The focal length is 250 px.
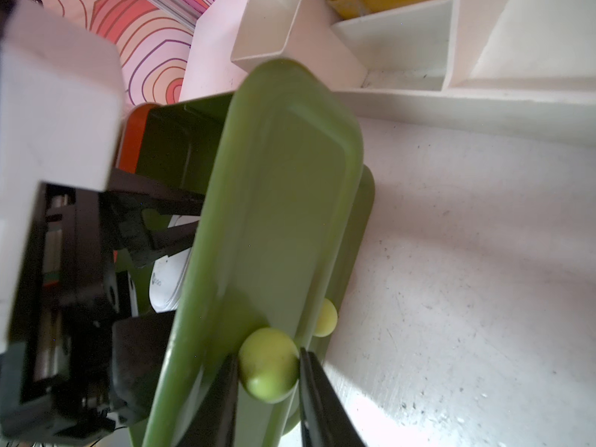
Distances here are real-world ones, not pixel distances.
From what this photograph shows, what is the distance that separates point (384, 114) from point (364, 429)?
206 mm

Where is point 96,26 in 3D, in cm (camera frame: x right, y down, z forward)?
(-47.4, -43.2, 54.3)

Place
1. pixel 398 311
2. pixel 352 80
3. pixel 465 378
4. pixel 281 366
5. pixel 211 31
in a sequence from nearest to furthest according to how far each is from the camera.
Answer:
pixel 281 366, pixel 465 378, pixel 398 311, pixel 352 80, pixel 211 31

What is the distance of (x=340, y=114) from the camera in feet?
0.35

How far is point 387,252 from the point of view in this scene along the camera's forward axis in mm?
186

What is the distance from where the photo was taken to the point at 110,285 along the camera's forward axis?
0.11 metres

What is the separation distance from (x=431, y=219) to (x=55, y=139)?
0.602 ft

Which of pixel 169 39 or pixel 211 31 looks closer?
pixel 211 31

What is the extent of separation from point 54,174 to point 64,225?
6.2 cm

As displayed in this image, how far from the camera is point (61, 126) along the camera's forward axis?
59 millimetres

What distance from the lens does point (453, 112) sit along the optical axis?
0.15m

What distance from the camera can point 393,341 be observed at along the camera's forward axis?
173 millimetres

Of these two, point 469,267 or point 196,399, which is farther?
point 469,267

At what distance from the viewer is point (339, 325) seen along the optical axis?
203mm

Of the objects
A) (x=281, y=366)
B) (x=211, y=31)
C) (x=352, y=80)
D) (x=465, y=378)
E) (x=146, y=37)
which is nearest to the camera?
(x=281, y=366)

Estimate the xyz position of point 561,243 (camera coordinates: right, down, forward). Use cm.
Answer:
(12.0, 0.9, 13.0)

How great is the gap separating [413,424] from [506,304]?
0.276ft

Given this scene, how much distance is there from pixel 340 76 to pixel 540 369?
0.19 metres

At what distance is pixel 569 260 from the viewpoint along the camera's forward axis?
5.00 inches

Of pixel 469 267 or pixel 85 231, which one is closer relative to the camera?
pixel 85 231

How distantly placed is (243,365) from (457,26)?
163mm

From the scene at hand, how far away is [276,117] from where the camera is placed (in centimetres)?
8.7

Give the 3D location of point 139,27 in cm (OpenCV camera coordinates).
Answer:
(-40.1, -46.1, 59.7)
